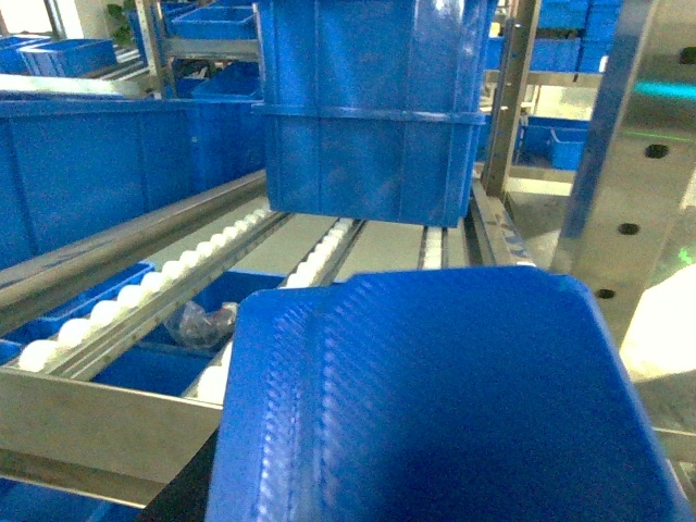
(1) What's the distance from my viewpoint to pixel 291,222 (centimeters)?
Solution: 83.8cm
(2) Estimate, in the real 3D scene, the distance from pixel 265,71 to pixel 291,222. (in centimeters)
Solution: 27.7cm
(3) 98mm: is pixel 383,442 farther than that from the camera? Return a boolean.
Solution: false
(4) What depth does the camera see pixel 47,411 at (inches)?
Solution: 11.4in
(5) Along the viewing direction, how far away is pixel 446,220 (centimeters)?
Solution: 67.8cm
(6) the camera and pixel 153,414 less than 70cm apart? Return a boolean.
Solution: true
